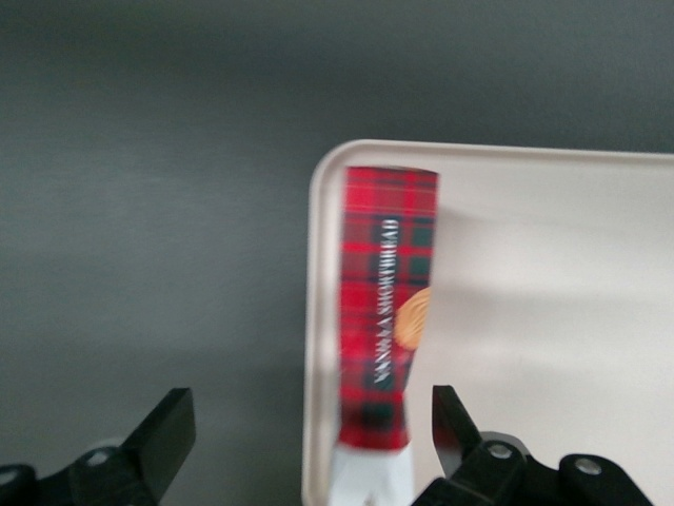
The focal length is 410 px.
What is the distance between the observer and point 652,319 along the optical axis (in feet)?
0.960

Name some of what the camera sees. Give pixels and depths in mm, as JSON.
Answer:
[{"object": "tartan box", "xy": [387, 327], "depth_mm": 167}]

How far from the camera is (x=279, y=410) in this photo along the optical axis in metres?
0.286

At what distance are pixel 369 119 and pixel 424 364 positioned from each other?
6.83 inches

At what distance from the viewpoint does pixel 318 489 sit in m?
0.288

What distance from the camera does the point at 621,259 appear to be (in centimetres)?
28.9

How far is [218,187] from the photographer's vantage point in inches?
10.83

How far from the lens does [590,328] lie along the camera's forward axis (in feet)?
0.955

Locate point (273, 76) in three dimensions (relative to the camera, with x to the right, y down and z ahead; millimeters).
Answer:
(-45, -122, 273)

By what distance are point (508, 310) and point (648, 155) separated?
0.146m

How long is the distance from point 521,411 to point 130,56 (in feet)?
1.193

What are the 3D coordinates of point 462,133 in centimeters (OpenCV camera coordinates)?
(8.4, -8.6, 28.0)

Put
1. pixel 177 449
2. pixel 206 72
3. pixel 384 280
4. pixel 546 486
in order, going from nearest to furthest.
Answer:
pixel 546 486 < pixel 177 449 < pixel 384 280 < pixel 206 72

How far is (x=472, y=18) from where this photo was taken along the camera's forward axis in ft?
0.905

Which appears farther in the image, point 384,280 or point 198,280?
point 198,280

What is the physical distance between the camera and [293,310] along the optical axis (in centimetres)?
28.2

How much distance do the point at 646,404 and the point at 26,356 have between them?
1.436ft

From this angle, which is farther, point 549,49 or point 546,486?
point 549,49
